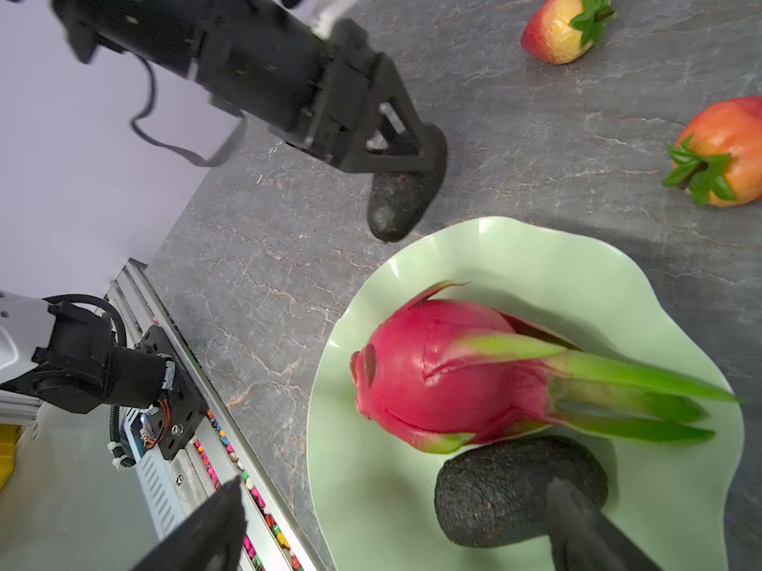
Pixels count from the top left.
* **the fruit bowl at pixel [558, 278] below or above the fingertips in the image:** above
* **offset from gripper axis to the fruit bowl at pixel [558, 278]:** 100 mm to the right; 4 mm up
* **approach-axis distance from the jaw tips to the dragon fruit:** 81 mm
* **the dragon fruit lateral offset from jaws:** 37 mm to the right
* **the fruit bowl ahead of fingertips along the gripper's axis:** 130 mm
